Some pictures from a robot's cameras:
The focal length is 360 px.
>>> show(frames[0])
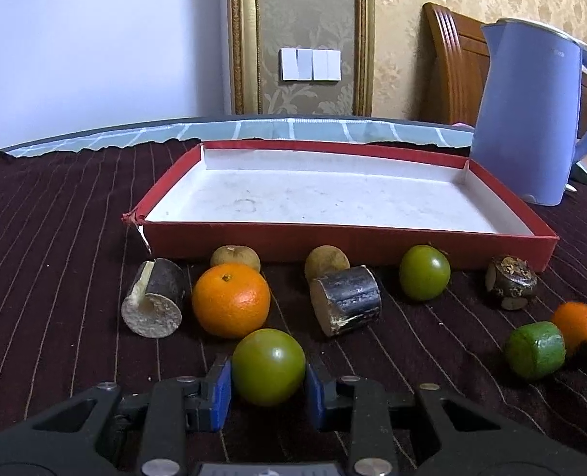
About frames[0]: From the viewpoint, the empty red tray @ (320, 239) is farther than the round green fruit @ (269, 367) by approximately 3.9 inches.
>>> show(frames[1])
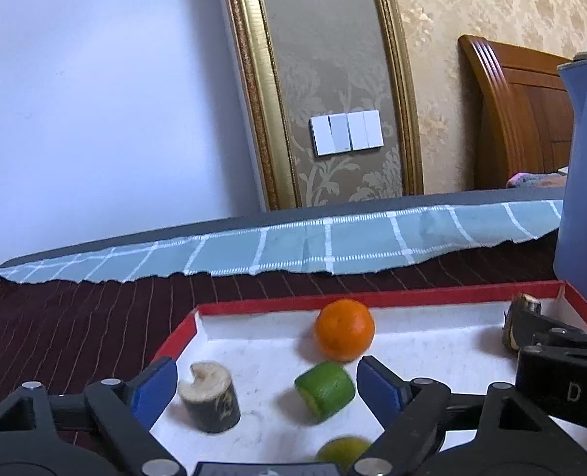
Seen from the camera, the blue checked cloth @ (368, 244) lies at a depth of 17.4 inches.
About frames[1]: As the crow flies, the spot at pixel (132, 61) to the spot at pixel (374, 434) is 35.1 inches.
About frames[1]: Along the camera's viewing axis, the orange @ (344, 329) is 9.4 inches out.
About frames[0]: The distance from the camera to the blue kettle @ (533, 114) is 13.8 inches.
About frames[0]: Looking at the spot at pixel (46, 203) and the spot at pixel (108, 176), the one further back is the spot at pixel (108, 176).
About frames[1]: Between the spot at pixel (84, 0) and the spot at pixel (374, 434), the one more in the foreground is the spot at pixel (374, 434).
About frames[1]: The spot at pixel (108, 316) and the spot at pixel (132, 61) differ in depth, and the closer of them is the spot at pixel (108, 316).
